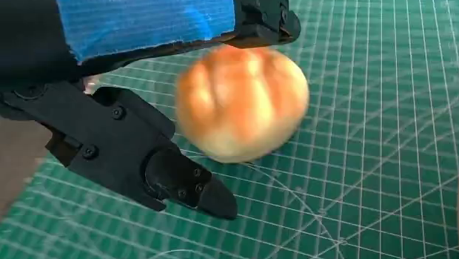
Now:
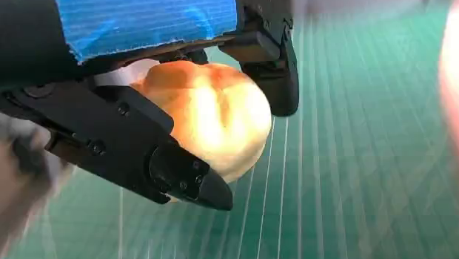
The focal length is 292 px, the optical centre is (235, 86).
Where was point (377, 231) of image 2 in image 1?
[380, 161]
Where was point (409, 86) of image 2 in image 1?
[447, 24]
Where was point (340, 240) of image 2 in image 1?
[347, 162]
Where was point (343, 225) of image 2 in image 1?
[352, 151]
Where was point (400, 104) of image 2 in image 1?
[432, 43]
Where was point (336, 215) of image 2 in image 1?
[347, 142]
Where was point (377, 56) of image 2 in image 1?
out of view
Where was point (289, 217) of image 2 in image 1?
[305, 136]
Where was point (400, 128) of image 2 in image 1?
[425, 69]
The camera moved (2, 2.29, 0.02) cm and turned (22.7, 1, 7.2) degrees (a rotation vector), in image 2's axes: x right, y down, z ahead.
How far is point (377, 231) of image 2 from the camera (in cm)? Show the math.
Same point in image 1: (380, 161)
Lens distortion: small
Corrected for the turn = (380, 161) rotated by (-22.7, -1, -7.2) degrees = (419, 280)
Shift in y = 280 − 231 = 49 px
Pixels from centre = 280 − 86 = 194 px
Depth = (focal length × move down − pixels from centre × move ahead) ÷ shift = (292 × 2.29 − 194 × 0.02) ÷ 49 = (668.68 − 3.88) ÷ 49 = 664.8 ÷ 49 = 13.6 cm
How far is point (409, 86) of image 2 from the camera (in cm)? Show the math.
Same point in image 1: (447, 24)
Lens distortion: small
Corrected for the turn = (447, 24) rotated by (-22.7, -1, -7.2) degrees = (433, 116)
Shift in y = 116 − 86 = 30 px
Pixels from centre = 116 − 86 = 30 px
Depth = (focal length × move down − pixels from centre × move ahead) ÷ shift = (292 × 2.29 − 30 × 0.02) ÷ 30 = (668.68 − 0.6) ÷ 30 = 668.08 ÷ 30 = 22.3 cm
